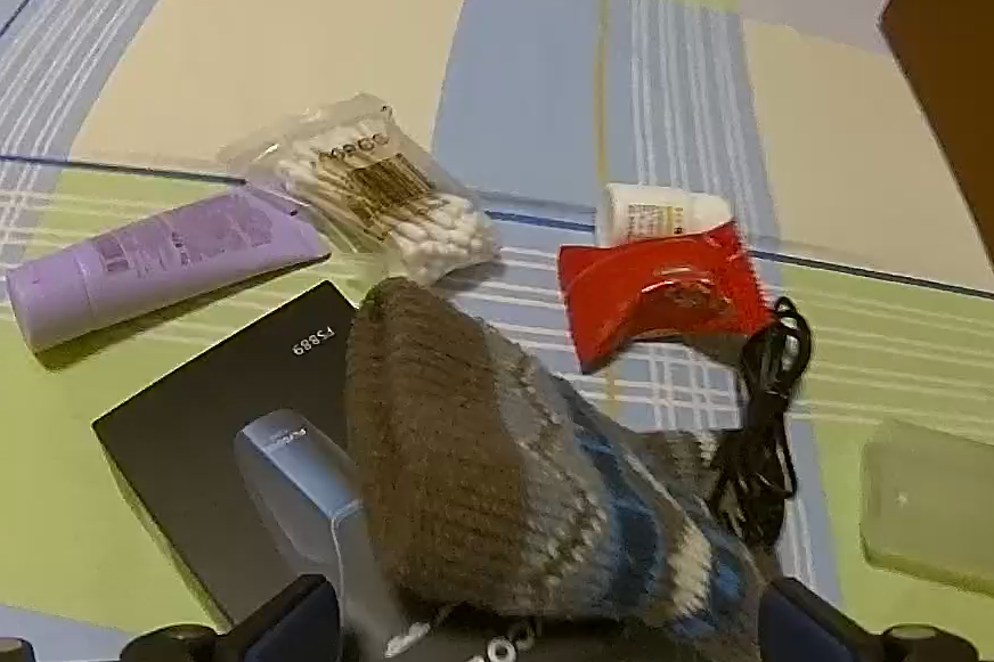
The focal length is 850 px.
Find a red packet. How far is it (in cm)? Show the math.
Location: (665, 285)
Endpoints: (566, 310), (752, 269)
Apparent size = √((752 − 566)² + (310 − 269)²) = 190 px
True size ≈ 6.7 cm
Distance from the camera = focal length × true size / apparent size = 850 × 6.7 / 190 = 30.0 cm
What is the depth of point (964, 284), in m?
0.359
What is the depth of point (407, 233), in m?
0.276
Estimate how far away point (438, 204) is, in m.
0.286
